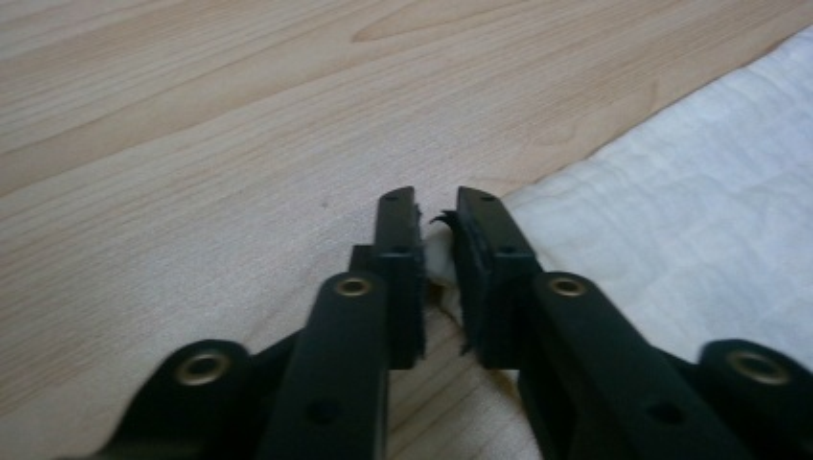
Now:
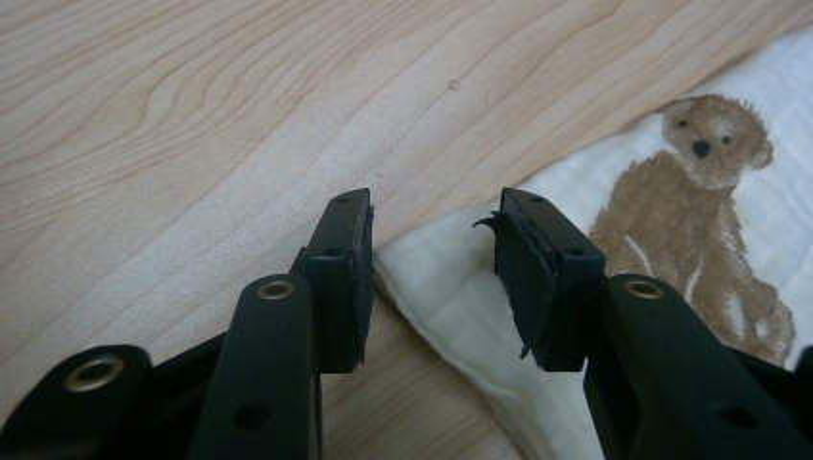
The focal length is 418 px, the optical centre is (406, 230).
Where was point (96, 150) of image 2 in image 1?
out of view
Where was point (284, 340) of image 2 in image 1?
on the gripper
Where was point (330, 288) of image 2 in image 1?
on the gripper
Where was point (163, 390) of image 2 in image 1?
on the gripper
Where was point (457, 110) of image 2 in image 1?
out of view
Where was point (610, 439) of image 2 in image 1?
on the gripper
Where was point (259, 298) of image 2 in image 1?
on the gripper
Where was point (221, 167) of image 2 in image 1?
out of view
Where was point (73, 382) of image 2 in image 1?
on the gripper
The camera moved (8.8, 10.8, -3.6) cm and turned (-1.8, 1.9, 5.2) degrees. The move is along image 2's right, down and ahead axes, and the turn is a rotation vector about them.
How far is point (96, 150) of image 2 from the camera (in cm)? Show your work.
In image 1: out of view, so can't triangulate
Estimated depth ≈ 11.9 cm
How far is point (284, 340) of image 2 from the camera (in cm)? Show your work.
In image 1: it moves with the camera, so can't triangulate
Estimated depth ≈ 6.0 cm
